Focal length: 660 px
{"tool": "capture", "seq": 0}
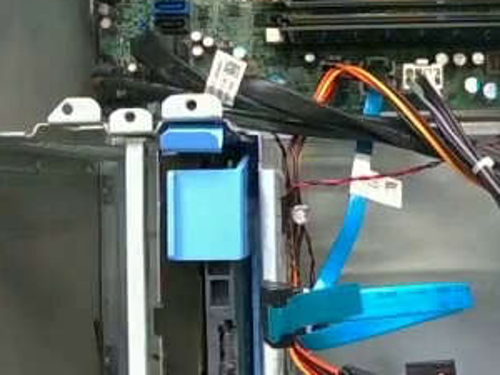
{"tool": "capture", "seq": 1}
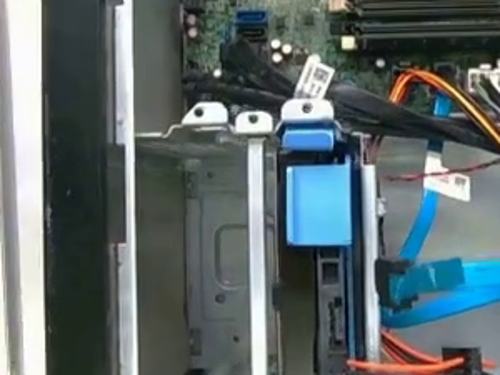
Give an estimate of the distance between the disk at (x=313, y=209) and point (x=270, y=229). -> about 0.019 m
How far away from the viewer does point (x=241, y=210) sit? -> about 0.386 m
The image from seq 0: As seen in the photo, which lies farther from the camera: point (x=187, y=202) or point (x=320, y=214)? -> point (x=320, y=214)
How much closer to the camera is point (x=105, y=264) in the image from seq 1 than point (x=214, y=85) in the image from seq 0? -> 0.057 m
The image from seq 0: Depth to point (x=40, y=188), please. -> about 0.291 m
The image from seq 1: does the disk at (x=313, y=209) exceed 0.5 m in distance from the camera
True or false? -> false
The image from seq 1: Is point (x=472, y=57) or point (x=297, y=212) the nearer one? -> point (x=297, y=212)
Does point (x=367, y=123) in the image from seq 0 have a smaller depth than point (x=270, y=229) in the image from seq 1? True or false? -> false
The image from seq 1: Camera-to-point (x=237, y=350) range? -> about 0.386 m
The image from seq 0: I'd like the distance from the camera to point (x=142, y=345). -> about 0.203 m
